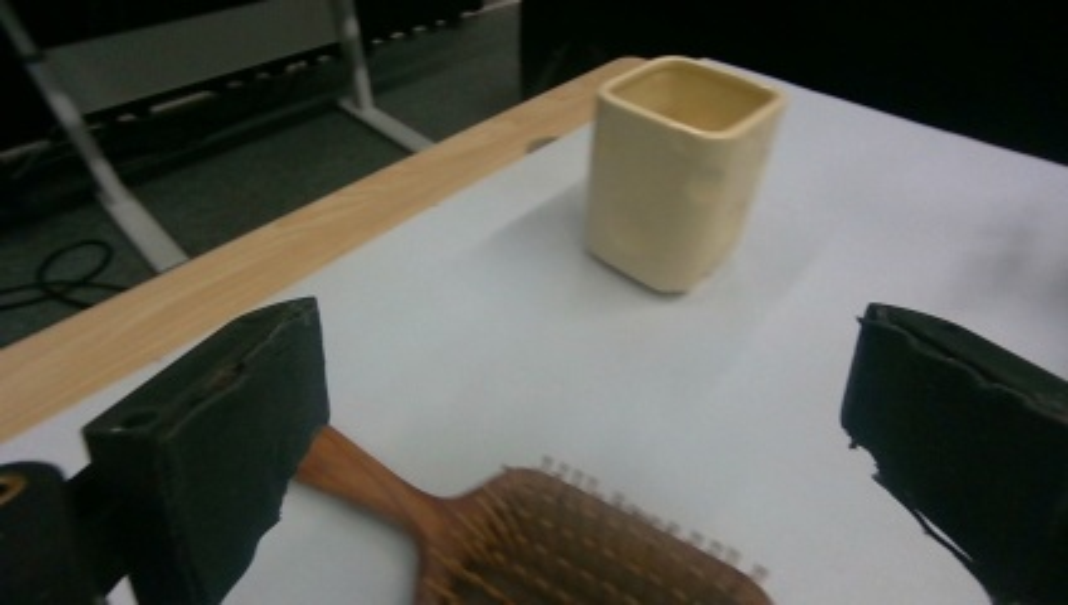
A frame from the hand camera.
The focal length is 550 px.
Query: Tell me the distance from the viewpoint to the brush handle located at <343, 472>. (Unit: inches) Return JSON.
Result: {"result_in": 9.3}
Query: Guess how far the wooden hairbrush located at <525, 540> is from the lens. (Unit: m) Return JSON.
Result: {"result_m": 0.207}
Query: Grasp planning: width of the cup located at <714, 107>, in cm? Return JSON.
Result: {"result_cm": 9.7}
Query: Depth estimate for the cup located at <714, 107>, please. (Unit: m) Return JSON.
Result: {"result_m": 0.320}
